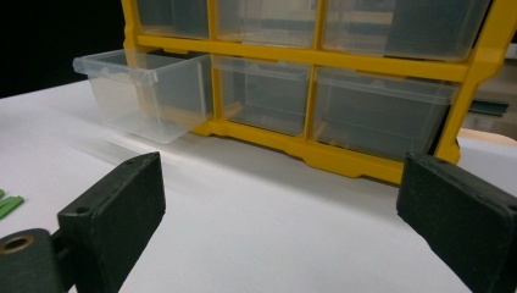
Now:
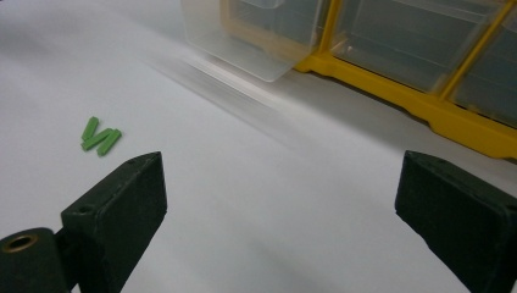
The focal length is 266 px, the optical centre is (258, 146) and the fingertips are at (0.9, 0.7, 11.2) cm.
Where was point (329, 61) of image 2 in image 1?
[223, 124]
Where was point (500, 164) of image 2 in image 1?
[358, 181]
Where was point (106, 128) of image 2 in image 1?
[9, 196]
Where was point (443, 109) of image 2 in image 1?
[308, 146]
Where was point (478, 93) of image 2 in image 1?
[334, 131]
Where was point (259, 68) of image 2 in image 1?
[156, 134]
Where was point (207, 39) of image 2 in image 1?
[125, 120]
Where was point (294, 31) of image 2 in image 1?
[185, 103]
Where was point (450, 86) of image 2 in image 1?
[305, 127]
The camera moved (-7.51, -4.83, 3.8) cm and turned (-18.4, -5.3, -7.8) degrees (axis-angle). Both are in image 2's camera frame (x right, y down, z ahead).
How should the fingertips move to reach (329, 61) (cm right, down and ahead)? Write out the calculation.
In image 1: (223, 124)
Lens distortion: small
With the camera's turn undone = (223, 124) rotated by (18.4, 5.3, 7.8) degrees = (256, 30)
Parallax in x = 256 - 329 = -73 px
Pixels from centre = 256 - 258 = -2 px
Depth = (focal length * move right - pixels from centre * move ahead) / parallax = (266 * (-7.51) - (-2) * 3.8) / (-73) = (-1997.66 - (-7.6)) / (-73) = -1990.06 / (-73) = 27.3 cm
Right of the camera = (x - centre x) * depth / focal length = (329 - 258) * 27.3 / 266 = 7.3 cm
Down from the camera = (y - centre y) * depth / focal length = (61 - 146) * 27.3 / 266 = -8.7 cm
From the fingertips = (right, down, depth) - fingertips = (7.3, -8.7, 27.3) - (0.9, 0.7, 11.2) = (6.4, -9.4, 16.1) cm
Would the fingertips close on that exact spot? no
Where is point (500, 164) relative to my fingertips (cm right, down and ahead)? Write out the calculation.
In image 1: (358, 181)
Lens distortion: small
With the camera's turn undone = (358, 181) rotated by (18.4, 5.3, 7.8) degrees = (387, 110)
Parallax in x = 387 - 500 = -113 px
Pixels from centre = 387 - 258 = 129 px
Depth = (focal length * move right - pixels from centre * move ahead) / parallax = (266 * (-7.51) - 129 * 3.8) / (-113) = (-1997.66 - 490.2) / (-113) = -2487.86 / (-113) = 22.0 cm
Right of the camera ≈ 20.3 cm
Down from the camera ≈ 1.5 cm
From the fingertips = (right, down, depth) - fingertips = (20.3, 1.5, 22.0) - (0.9, 0.7, 11.2) = (19.4, 0.8, 10.8) cm
Would the fingertips close on that exact spot? no
